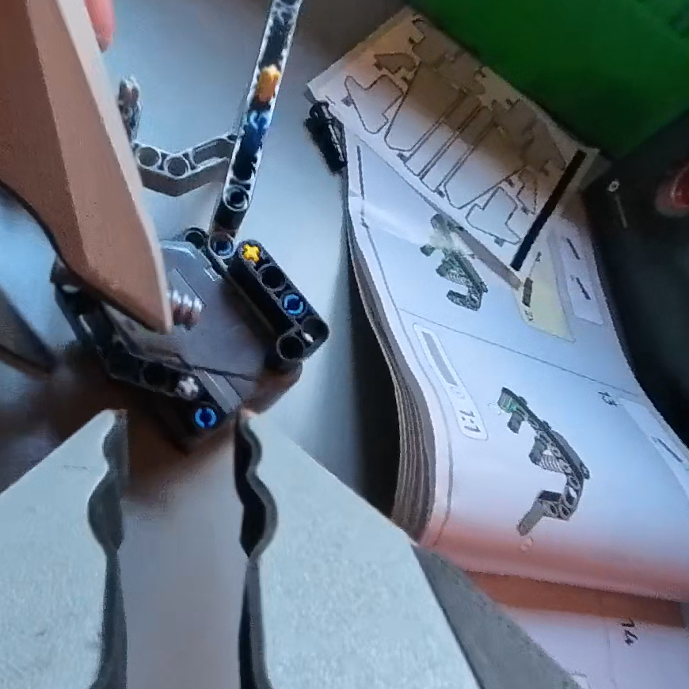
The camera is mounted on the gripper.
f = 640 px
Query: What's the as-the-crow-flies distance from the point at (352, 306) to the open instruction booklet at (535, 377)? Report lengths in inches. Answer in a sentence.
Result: The distance from the point at (352, 306) to the open instruction booklet at (535, 377) is 2.6 in.
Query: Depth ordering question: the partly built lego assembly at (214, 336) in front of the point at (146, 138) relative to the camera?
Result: yes
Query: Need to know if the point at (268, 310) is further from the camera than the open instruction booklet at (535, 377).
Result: no
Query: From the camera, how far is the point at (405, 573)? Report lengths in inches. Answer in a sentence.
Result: Relative to the camera, the point at (405, 573) sits at a depth of 3.5 in.
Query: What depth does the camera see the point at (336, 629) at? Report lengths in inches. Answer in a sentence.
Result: The z-distance from the camera to the point at (336, 629) is 3.0 in.
